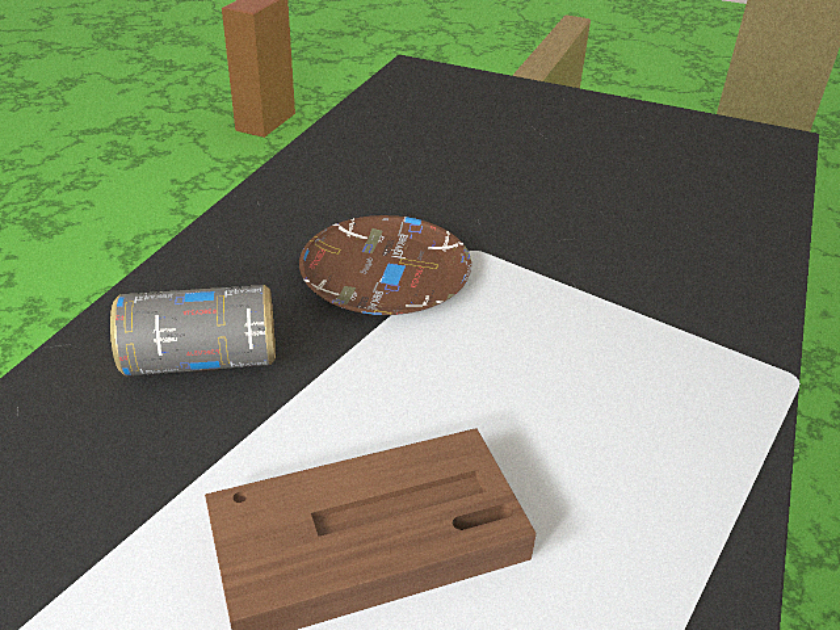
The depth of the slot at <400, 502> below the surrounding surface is 0.6 cm.
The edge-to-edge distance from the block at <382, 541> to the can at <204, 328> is 12.7 cm.
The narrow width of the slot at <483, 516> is 1.1 cm.
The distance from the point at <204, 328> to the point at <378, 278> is 19.7 cm.
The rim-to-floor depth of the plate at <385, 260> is 1.0 cm.
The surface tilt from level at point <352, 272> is 0°.
